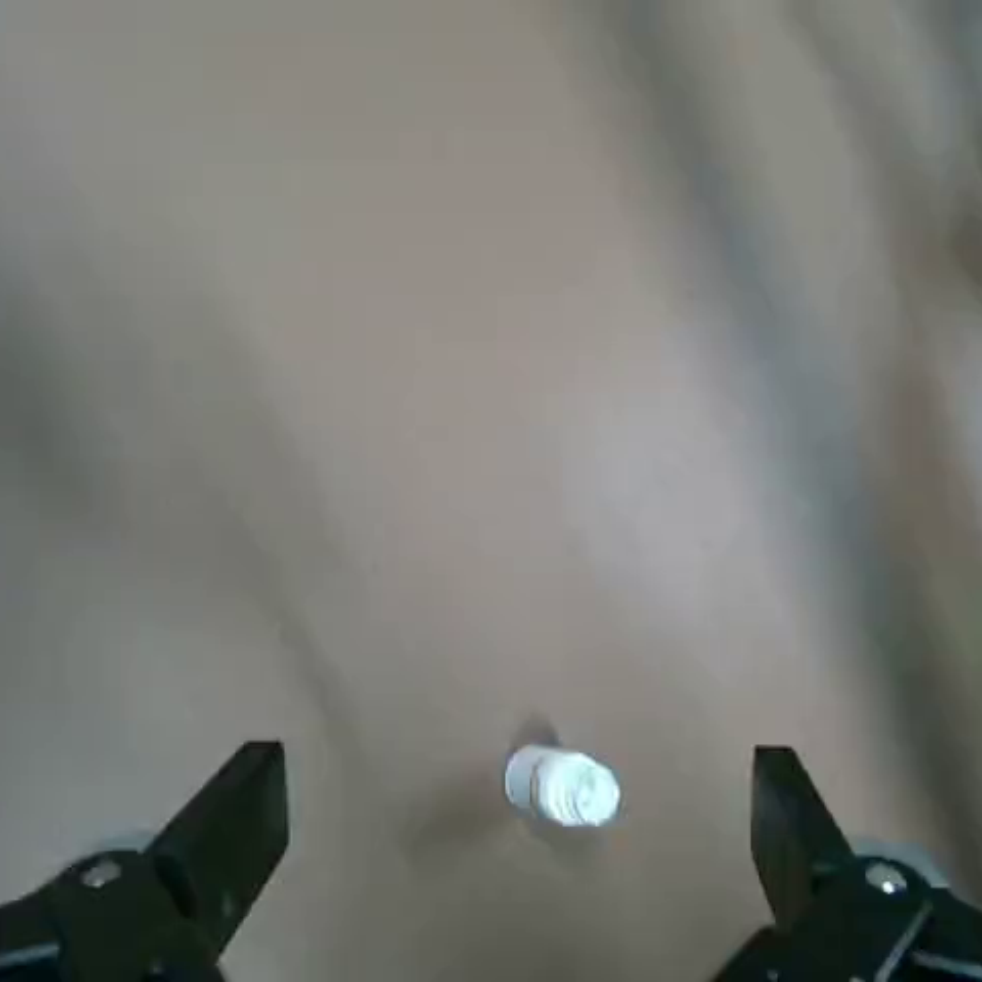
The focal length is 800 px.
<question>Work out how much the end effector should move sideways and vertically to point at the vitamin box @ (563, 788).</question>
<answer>It needs 0.1 in to the right and 4.4 in down.</answer>
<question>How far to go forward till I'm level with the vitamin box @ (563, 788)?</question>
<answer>Still 8.1 in.</answer>
